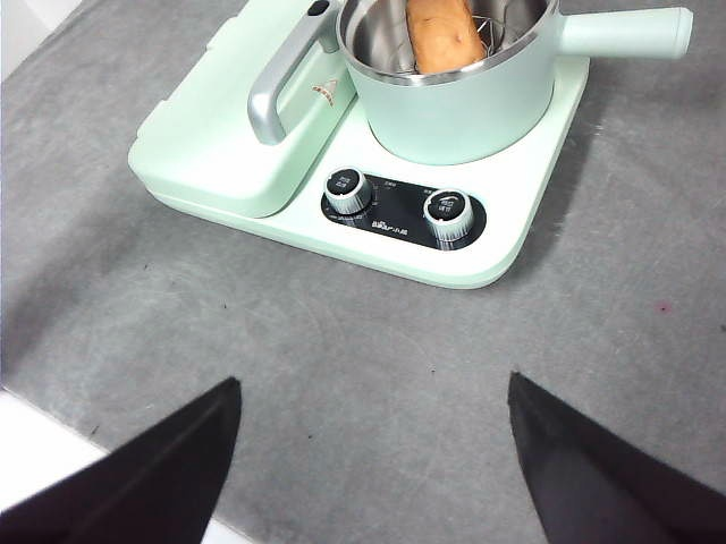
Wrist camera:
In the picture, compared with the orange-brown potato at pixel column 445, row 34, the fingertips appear lower.
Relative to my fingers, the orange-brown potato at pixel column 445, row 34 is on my right.
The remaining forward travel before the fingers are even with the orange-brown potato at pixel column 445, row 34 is 28.9 cm.
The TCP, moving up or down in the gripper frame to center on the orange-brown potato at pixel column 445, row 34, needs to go 9.6 cm up.
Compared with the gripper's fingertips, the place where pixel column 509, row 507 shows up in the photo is lower.
